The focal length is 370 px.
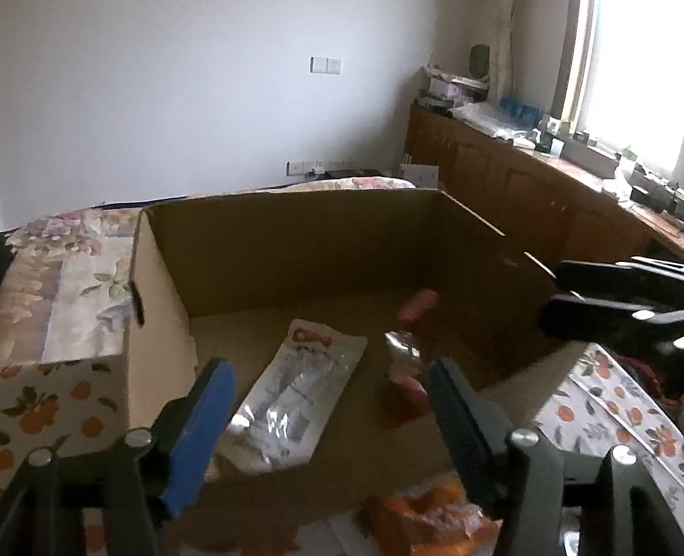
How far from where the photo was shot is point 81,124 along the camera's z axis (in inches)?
53.31

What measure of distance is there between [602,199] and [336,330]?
132.3 centimetres

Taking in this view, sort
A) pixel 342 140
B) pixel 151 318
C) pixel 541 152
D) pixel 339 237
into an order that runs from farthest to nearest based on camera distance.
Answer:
pixel 342 140
pixel 541 152
pixel 339 237
pixel 151 318

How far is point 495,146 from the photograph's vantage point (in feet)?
5.206

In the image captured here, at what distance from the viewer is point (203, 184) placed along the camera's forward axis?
1.864 metres

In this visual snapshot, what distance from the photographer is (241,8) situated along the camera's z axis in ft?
4.534

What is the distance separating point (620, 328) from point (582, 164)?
1832mm

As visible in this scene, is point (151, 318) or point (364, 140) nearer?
point (151, 318)

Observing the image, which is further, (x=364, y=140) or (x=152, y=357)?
(x=364, y=140)

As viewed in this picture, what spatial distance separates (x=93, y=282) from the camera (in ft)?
2.389

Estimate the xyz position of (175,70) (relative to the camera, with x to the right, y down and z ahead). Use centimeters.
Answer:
(-80.8, -101.2, 144.2)

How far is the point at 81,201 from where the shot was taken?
157.2 cm

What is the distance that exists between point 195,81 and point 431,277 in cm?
168.9

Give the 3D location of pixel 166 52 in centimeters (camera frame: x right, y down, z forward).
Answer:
(-84.0, -108.5, 136.2)

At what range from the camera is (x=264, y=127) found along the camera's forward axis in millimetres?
1826

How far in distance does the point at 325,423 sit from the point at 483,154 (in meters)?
1.739

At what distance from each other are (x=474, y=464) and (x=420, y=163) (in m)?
2.234

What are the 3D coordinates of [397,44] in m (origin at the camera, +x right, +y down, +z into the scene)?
(0.332, -1.363, 1.815)

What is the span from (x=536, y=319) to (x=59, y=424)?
0.420m

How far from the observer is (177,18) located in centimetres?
128.0

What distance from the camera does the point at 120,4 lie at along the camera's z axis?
3.612 feet

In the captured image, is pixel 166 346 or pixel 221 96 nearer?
pixel 166 346

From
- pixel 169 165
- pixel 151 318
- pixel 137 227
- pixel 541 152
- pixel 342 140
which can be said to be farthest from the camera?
pixel 342 140
